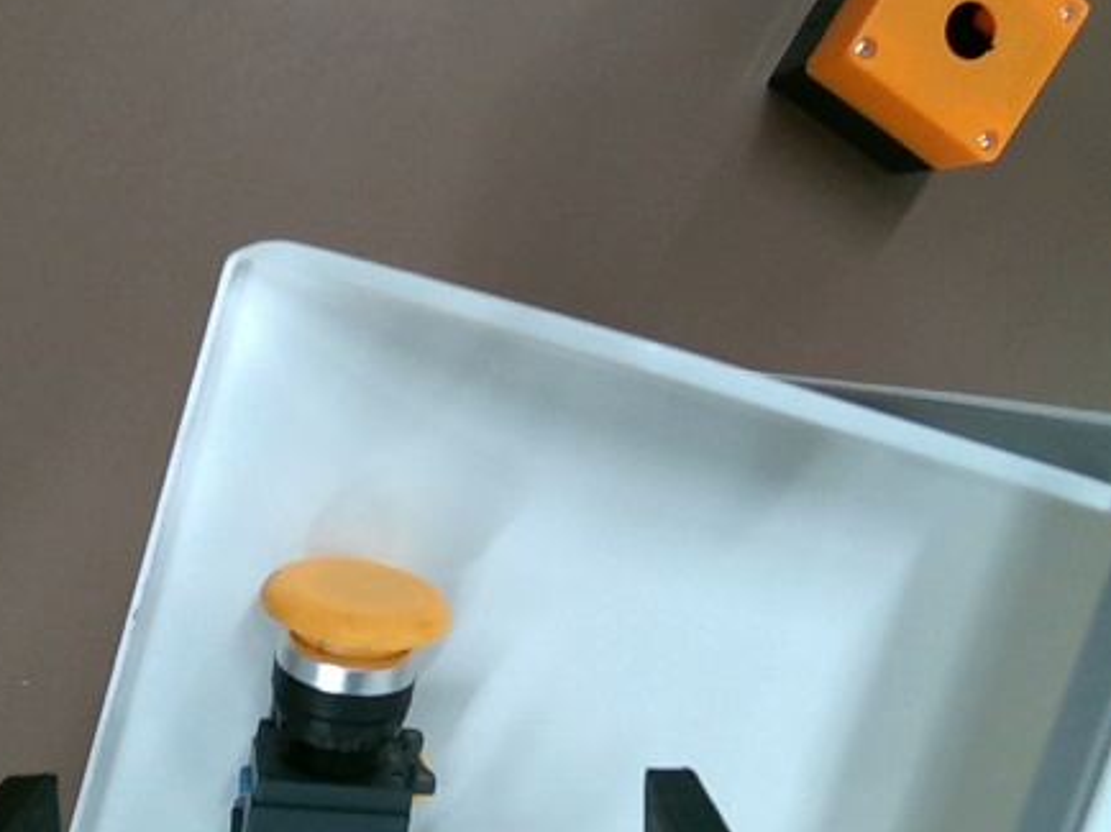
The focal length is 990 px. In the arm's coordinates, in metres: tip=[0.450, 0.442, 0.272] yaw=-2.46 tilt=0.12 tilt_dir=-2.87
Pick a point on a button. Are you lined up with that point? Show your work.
Button: pixel (336, 746)
Going straight down, the gripper lands at: (344, 703)
Offset right in the image ≈ -0.002 m
Offset up in the image ≈ -0.009 m
Image right, in the arm's axes = (cos(yaw), sin(yaw)) = (cos(-2.46), sin(-2.46)) = (-0.777, -0.630)
Image up, in the arm's axes = (-sin(yaw), cos(yaw)) = (0.630, -0.777)
Move = offset right · image right + offset up · image up = -0.002 · (-0.777, -0.630) + (-0.009) · (0.630, -0.777) = (-0.004, 0.008) m
Goal = tip + move = (0.450, 0.442) + (-0.004, 0.008) = (0.446, 0.450) m
Length of the move = √((-0.004)² + 0.008²) = 0.009 m
Lined up (within 0.02 m)? 0.009 < 0.02, so yes
